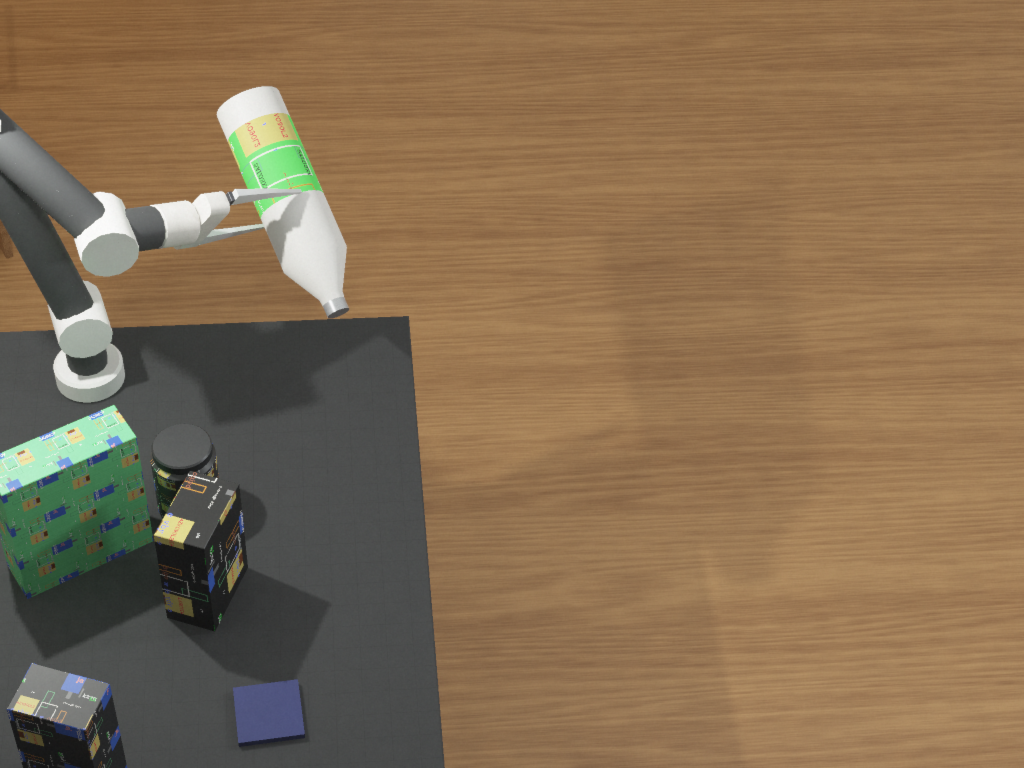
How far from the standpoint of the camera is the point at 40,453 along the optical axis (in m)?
2.202

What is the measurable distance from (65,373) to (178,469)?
0.305 metres

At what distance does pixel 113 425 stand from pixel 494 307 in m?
1.400

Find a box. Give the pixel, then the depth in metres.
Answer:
[201,550], 2.166 metres

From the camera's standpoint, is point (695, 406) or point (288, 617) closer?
point (288, 617)

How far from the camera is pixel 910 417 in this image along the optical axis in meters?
3.401

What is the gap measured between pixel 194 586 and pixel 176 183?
66.21 inches

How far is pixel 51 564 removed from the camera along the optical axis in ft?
7.501

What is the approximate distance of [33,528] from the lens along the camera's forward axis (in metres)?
2.225

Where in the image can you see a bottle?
(289, 216)

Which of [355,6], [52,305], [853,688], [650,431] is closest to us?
[52,305]

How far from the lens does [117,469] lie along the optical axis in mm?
2243

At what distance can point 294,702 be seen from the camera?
7.244 ft

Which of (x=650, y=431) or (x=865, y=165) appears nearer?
(x=650, y=431)

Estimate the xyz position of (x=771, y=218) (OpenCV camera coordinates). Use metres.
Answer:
(0.513, -0.327, 3.750)

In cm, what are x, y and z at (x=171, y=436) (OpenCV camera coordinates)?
(-41.9, 6.5, 233.2)

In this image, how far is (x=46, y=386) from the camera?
2541 millimetres

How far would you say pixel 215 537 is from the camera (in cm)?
219.2

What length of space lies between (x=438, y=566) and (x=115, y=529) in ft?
2.973
